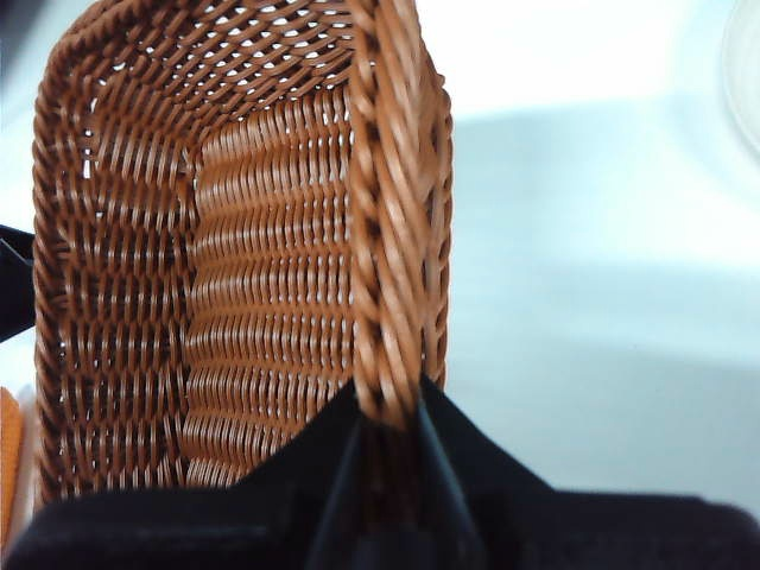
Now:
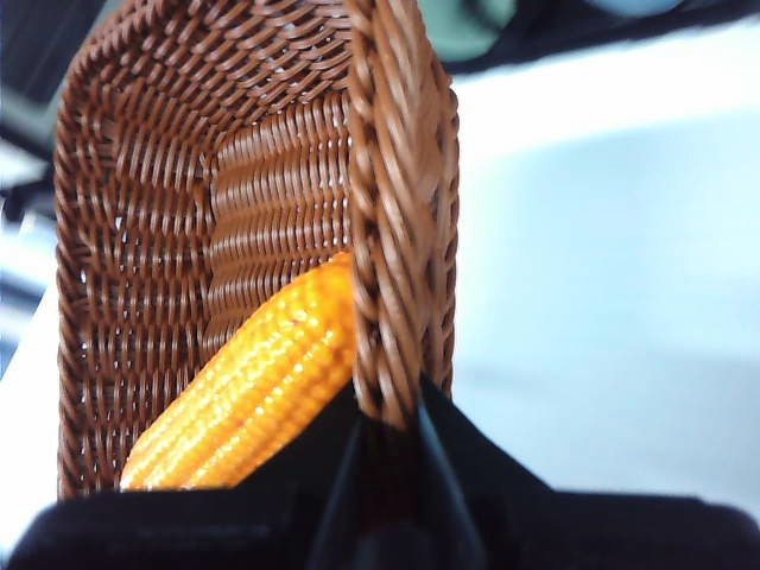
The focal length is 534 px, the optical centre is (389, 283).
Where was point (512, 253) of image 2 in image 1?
hidden
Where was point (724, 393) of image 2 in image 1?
[483, 270]
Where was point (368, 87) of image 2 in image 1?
moved
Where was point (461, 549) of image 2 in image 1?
on the gripper
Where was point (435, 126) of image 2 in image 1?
moved
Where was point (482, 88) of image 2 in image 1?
out of view
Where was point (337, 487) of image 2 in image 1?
on the gripper
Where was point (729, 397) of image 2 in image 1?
[486, 273]
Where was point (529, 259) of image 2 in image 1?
hidden
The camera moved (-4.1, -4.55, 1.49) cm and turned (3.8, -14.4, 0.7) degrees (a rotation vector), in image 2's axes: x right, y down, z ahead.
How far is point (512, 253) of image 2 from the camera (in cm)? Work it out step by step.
Match in image 1: hidden, so can't triangulate
Depth by eye ≈ 39.3 cm
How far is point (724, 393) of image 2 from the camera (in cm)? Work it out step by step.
Match in image 1: (483, 270)
Lens distortion: small
Corrected for the turn = (483, 270) rotated by (-3.8, 14.4, -0.7) degrees = (631, 304)
Disparity in x = 631 − 724 = -93 px
Pixels from centre = 631 − 389 = 242 px
Depth = (focal length × move right − pixels from centre × move ahead) ÷ disparity = (534 × (-4.1) − 242 × 1.49) ÷ (-93) = (-2189.4 − 360.58) ÷ (-93) = -2549.98 ÷ (-93) = 27.4 cm
